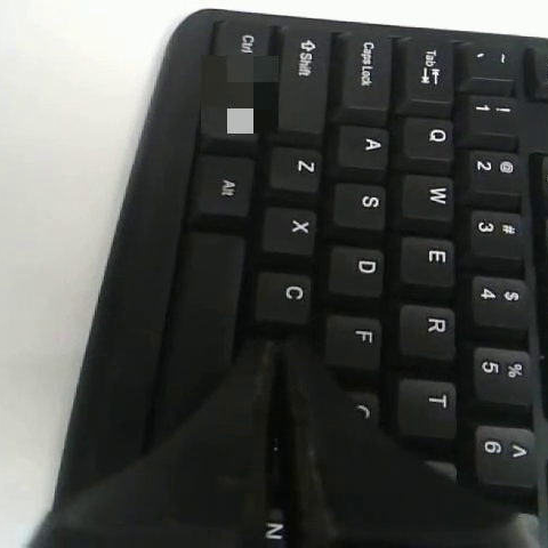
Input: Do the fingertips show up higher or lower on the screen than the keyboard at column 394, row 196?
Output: lower
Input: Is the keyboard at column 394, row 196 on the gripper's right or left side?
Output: right
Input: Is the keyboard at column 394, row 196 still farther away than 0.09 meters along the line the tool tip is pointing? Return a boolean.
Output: false
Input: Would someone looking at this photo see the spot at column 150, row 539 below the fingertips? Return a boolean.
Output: true
